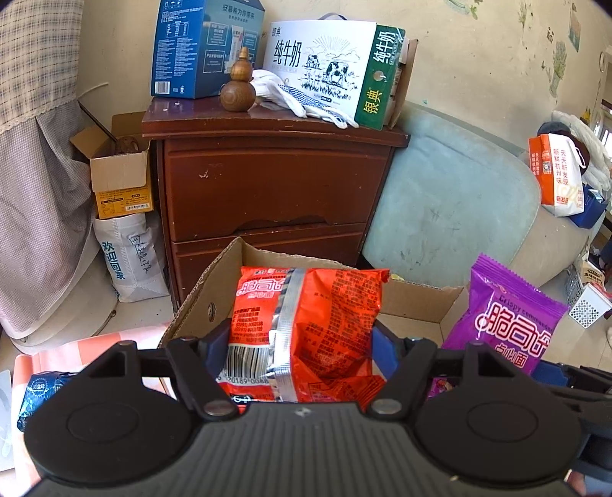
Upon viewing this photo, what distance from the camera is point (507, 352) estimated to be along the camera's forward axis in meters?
0.132

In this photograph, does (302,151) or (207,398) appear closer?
(207,398)

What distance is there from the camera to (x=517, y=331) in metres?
0.131

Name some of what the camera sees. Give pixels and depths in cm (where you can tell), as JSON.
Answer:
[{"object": "small wooden gourd", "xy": [238, 86], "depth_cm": 36.7}, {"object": "tabletop", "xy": [88, 344], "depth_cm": 23.6}, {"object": "white milk carton", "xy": [329, 65], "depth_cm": 45.1}, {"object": "blue snack pack", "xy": [42, 390]}, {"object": "open cardboard box", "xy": [417, 302], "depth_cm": 32.9}, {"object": "red snack bag", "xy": [306, 329], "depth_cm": 12.0}]

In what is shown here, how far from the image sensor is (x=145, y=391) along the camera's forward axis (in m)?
0.060

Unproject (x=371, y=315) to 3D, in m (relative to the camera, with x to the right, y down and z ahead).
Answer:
(0.035, 0.029, 0.138)

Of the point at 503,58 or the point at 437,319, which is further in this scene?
the point at 503,58

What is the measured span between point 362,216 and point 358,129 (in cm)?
21.9

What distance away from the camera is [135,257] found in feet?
1.886

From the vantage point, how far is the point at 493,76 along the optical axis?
906 mm

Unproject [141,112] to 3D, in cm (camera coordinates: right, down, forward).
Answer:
(-43.3, -39.0, 60.9)

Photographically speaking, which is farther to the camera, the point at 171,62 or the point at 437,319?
the point at 171,62

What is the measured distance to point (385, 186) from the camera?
59.5cm

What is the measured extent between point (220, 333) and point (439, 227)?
1.550 feet

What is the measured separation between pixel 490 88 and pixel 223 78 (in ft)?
3.998

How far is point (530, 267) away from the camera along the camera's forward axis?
21.18 inches

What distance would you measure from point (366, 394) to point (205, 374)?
0.077 metres

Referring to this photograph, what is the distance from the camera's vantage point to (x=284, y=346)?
114 millimetres
